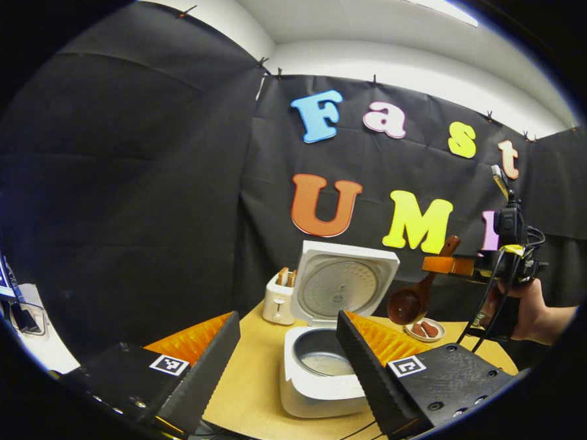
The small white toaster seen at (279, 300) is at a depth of 63.4 cm.
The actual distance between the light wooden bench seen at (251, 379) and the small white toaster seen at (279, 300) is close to 31.2 cm.
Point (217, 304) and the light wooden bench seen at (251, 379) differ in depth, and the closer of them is the light wooden bench seen at (251, 379).
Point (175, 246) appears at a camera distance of 68.9 cm.
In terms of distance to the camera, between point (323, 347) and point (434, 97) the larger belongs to point (434, 97).
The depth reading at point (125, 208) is 50.9 cm.
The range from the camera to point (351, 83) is 86.7 cm.
